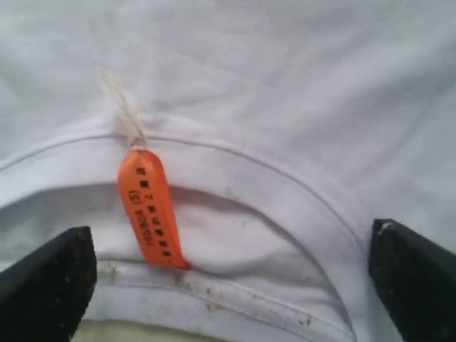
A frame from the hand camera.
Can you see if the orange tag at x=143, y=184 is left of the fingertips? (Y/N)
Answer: Y
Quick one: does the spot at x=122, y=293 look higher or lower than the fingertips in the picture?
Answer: lower
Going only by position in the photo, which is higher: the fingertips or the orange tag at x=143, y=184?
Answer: the orange tag at x=143, y=184
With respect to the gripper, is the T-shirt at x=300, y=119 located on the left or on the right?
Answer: right
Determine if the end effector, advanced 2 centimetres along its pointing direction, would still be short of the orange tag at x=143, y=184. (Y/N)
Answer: N
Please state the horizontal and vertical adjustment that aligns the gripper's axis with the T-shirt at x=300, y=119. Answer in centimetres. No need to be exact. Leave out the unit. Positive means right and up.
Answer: [3, 4]
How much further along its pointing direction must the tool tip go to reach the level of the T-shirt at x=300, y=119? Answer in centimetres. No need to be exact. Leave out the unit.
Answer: 3
